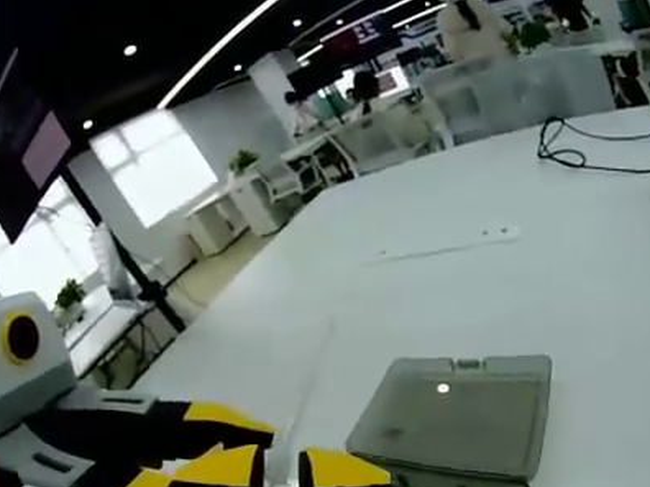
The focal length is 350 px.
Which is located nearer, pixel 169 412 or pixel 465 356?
pixel 169 412

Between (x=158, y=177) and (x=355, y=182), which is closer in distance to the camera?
(x=355, y=182)

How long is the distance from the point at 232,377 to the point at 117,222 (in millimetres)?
4935

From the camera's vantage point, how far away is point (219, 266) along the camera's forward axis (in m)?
4.23

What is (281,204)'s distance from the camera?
3990 mm

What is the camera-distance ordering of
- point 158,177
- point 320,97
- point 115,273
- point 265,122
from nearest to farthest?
1. point 115,273
2. point 320,97
3. point 158,177
4. point 265,122

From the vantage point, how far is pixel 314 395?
0.39 metres

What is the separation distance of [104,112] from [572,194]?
5577mm

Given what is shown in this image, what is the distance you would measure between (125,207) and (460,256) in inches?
205.59

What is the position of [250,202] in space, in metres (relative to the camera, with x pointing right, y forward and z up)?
(-0.856, 3.961, 0.489)

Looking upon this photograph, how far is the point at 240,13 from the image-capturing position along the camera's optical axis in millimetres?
3904

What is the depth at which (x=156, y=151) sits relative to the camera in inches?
200.73

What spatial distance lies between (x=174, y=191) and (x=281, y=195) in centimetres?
246.3

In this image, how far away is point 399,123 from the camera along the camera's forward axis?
2.04 m

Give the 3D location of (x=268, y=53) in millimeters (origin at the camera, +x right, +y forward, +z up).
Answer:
(-877, 5424, 3397)

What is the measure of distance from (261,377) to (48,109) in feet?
2.34

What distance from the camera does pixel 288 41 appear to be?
18.110 ft

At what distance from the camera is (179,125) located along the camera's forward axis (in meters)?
5.46

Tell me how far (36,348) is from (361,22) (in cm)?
285.2

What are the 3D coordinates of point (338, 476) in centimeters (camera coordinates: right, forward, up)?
(0.6, 8.1, -6.4)

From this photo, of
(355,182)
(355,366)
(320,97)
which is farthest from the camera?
(320,97)

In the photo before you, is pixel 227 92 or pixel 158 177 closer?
pixel 158 177

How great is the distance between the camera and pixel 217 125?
593.4 centimetres
